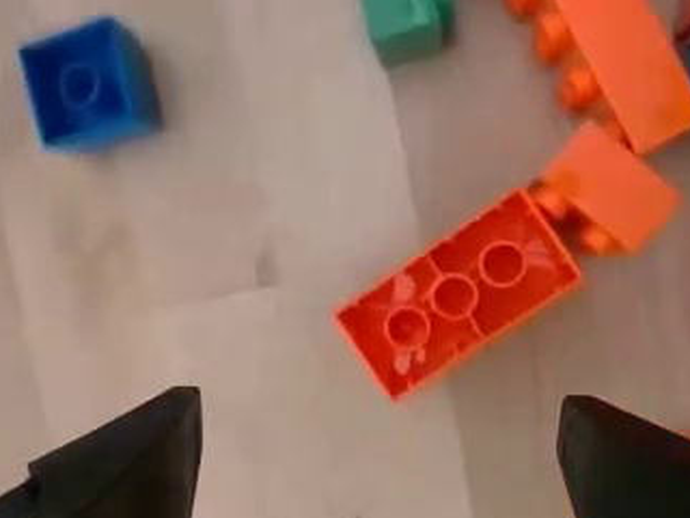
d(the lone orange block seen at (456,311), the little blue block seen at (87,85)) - 132 millimetres
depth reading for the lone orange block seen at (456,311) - 197 millimetres
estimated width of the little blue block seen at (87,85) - 38 millimetres
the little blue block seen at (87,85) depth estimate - 215 millimetres
